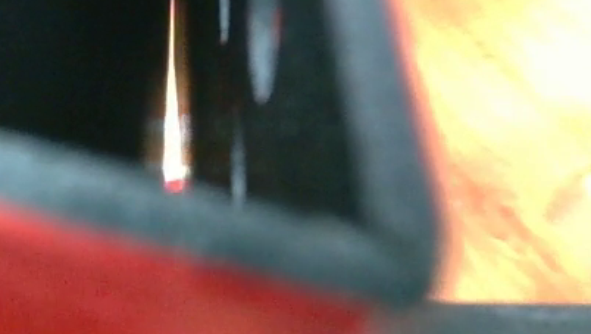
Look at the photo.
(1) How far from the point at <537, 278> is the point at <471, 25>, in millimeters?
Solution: That's roughly 197 millimeters.
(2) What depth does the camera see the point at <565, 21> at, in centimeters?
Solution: That's 51.3 centimeters.
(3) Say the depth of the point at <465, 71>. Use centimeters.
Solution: Looks like 50.7 centimeters.
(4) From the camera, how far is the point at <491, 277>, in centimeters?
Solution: 45.6 centimeters.
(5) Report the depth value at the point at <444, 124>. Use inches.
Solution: 19.5 inches from the camera.
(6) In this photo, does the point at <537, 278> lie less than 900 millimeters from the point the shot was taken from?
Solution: yes
